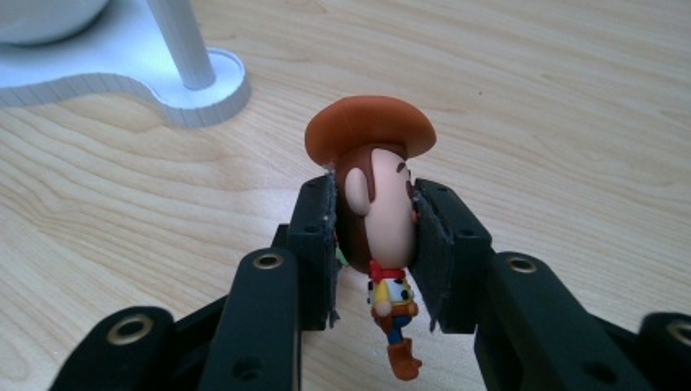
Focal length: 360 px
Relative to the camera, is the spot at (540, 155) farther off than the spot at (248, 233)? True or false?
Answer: true
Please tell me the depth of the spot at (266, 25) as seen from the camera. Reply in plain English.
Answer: About 278mm from the camera.
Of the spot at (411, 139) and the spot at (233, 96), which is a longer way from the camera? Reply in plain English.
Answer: The spot at (233, 96).
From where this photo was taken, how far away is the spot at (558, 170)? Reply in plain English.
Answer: 204mm or so.
